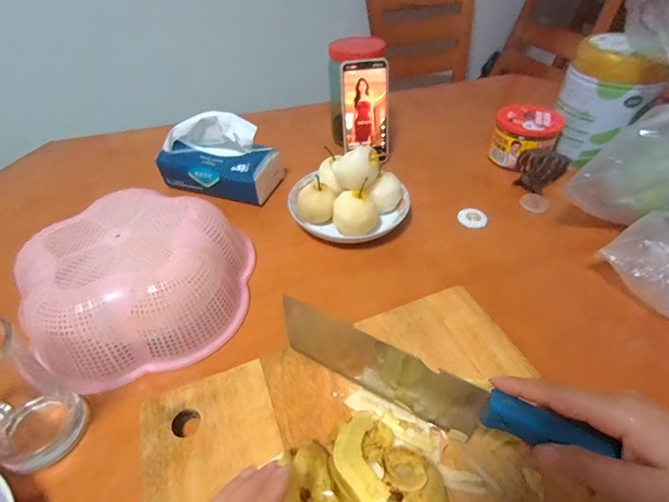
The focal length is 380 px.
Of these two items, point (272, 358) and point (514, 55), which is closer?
point (272, 358)

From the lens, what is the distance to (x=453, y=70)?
1397mm

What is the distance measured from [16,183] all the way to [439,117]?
77.7 cm

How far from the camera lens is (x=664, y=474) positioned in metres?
0.203

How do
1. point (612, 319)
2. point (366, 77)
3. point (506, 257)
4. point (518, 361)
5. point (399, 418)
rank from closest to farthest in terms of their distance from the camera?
point (399, 418)
point (518, 361)
point (612, 319)
point (506, 257)
point (366, 77)

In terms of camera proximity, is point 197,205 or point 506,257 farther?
point 506,257

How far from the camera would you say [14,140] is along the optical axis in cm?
113.7

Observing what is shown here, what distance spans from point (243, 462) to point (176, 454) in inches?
2.23

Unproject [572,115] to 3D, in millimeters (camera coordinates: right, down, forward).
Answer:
(376, -214, 596)

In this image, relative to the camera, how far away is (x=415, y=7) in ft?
4.253

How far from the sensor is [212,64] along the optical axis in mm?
1389

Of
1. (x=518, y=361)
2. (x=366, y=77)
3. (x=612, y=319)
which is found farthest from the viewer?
(x=366, y=77)

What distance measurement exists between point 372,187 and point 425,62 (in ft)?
3.566

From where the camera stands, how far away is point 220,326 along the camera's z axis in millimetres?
417

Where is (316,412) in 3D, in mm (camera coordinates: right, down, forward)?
(-16, 145, 339)

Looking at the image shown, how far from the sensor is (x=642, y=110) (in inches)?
21.46

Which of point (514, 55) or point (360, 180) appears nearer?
point (360, 180)

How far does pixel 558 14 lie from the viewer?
1.487 metres

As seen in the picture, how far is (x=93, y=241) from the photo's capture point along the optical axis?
40.5cm

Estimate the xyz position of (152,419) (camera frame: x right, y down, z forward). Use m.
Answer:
(-0.160, 0.148, 0.334)

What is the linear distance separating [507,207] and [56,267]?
0.577 metres

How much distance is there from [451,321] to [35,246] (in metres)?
0.449

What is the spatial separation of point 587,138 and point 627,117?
56 mm
